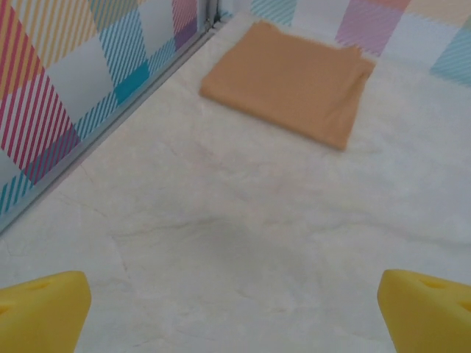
Question: Along the gripper's pointing direction, how far is the fingertip plane from the tan cloth seen at (302, 84)? Round it.
Answer: 37 cm

Question: In the picture from the camera on the wrist, what's the up/down difference between the tan cloth seen at (302, 84) and the gripper's direction line? Round it.
Answer: up by 1 cm

Question: what's the side-to-side gap from the fingers to the tan cloth seen at (302, 84)
Round it.
Answer: right by 10 cm

